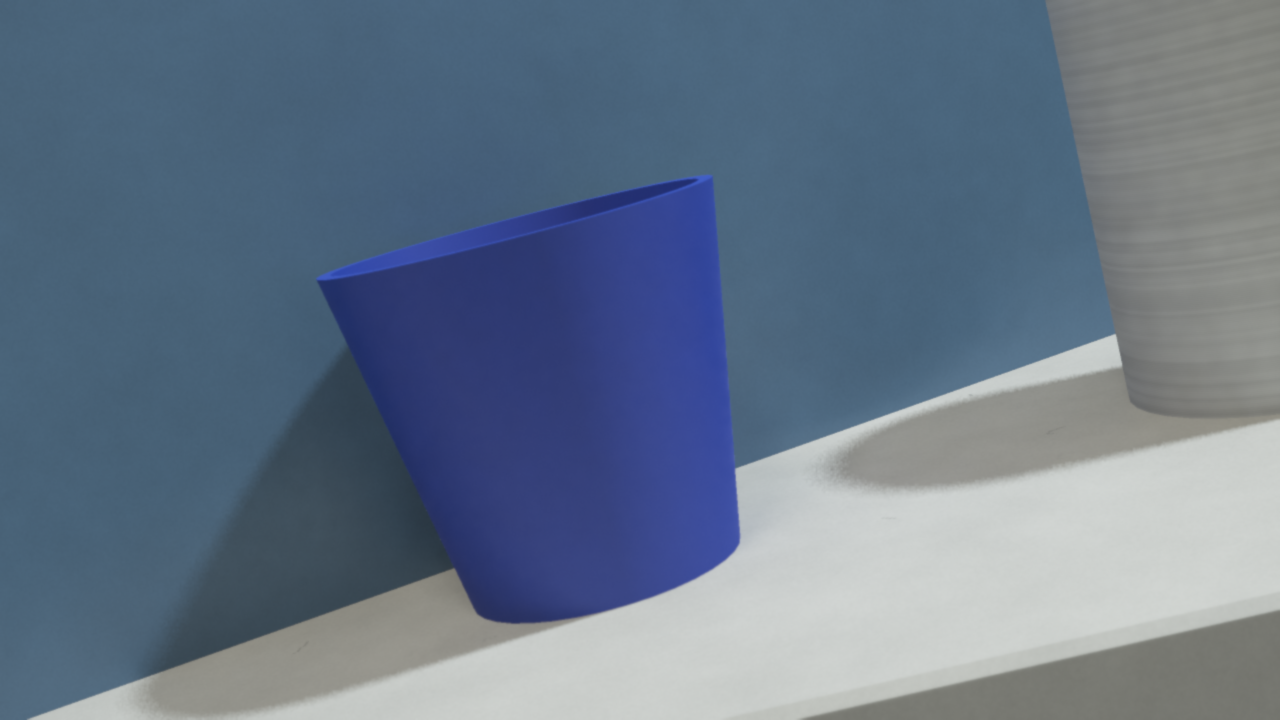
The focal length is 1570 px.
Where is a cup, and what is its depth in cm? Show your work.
Location: (559, 397)
Opposite edges: (401, 456), (727, 370)
Size in pixels = √((727 − 401)² + (456 − 370)²) = 337 px
Physical size ≈ 6.9 cm
Depth = focal length × physical size ÷ size in pixels = 1570 × 6.9 ÷ 337 = 32.1 cm
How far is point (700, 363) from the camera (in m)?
0.319
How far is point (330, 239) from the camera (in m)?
0.366
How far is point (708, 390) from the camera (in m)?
0.321
